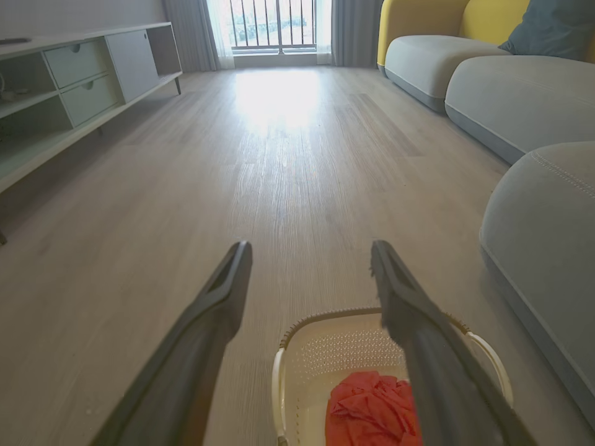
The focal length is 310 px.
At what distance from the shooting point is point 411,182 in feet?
3.597

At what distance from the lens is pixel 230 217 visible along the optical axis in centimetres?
99.4

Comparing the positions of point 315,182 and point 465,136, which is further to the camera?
point 465,136

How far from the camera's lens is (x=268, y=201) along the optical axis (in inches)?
41.27

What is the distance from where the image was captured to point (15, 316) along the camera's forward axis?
72.7cm

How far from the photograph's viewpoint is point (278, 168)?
125.1 centimetres

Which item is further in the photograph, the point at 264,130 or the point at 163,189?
the point at 264,130

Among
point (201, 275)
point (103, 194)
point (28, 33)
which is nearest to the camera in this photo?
point (201, 275)

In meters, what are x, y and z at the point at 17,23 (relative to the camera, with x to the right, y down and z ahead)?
(-1.230, -0.875, 1.319)

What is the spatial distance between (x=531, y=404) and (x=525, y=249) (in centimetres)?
26.2

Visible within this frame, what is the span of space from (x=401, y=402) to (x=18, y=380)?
2.326 ft

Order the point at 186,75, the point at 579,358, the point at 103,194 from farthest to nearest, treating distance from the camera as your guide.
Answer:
the point at 186,75, the point at 103,194, the point at 579,358

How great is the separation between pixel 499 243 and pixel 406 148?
861 millimetres

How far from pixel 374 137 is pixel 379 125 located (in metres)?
0.175

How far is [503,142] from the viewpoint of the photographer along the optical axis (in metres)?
1.103

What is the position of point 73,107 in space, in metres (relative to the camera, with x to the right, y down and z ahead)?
(-0.865, -0.447, 1.199)

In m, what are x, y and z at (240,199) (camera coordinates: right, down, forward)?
(-0.197, -0.081, 1.073)

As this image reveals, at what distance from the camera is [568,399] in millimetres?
479

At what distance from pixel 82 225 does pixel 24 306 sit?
0.326 metres

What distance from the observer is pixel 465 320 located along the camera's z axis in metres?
0.623

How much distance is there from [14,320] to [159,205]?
49.1 cm

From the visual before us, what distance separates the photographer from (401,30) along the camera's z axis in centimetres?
232.3

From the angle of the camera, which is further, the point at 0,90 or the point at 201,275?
the point at 0,90
